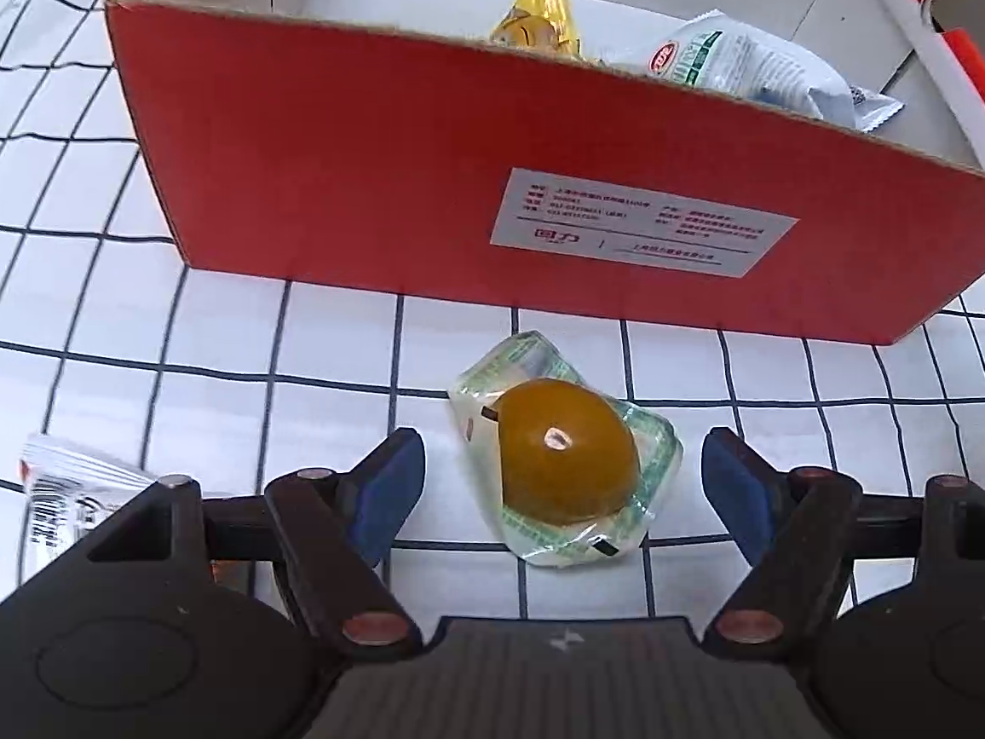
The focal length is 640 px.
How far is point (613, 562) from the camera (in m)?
0.173
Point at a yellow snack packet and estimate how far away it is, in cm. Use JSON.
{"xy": [539, 21], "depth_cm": 24.1}
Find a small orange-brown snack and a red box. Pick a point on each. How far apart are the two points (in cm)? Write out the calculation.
Small orange-brown snack: at (568, 456), depth: about 13.9 cm
Red box: at (322, 129), depth: about 13.4 cm
Gap in the image plane: about 9.2 cm
Depth gap = 13.9 - 13.4 = 0.5 cm
Total distance = sqrt(gap in the image plane^2 + depth gap^2) = sqrt(9.2^2 + 0.5^2) = 9.2 cm
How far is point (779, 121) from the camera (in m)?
0.131
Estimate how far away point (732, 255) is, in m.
0.181
